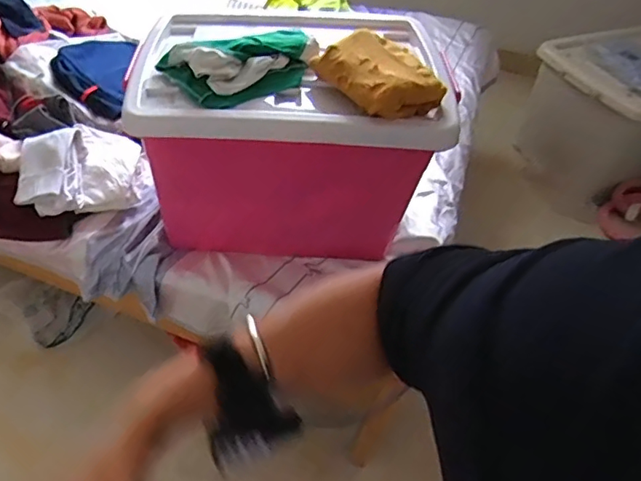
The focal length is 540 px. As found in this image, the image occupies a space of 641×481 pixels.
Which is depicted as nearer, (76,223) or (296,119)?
(296,119)

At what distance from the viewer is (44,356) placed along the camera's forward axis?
1.410 m

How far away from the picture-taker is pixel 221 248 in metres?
1.135

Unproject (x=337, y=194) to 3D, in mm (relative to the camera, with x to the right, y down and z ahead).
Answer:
(26, -87, 1032)

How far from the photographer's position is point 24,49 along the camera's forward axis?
1290 millimetres

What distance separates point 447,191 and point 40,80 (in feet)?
3.487

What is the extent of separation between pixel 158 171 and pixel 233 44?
26.5 centimetres

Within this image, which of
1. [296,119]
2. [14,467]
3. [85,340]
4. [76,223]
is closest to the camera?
[296,119]

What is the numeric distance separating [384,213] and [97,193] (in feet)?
2.036

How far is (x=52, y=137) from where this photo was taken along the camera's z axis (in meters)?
1.106

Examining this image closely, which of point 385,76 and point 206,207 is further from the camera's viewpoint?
point 206,207

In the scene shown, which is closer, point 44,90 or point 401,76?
point 401,76

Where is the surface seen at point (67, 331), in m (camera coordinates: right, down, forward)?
(-0.724, 0.262, 1.433)

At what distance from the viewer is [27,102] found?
1.206 meters

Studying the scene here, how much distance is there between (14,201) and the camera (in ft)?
3.497

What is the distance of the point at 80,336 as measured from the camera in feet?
4.754

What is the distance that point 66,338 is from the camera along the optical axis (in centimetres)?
143.3

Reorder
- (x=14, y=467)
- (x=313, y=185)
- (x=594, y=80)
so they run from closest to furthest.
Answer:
(x=313, y=185)
(x=14, y=467)
(x=594, y=80)

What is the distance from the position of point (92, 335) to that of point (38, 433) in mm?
297

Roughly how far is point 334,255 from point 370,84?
40.4cm

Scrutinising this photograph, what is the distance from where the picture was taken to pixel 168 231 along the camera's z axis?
1.112 metres

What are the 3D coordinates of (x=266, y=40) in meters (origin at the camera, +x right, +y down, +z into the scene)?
(-0.098, -0.356, 0.946)

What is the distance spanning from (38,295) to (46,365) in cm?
20.1
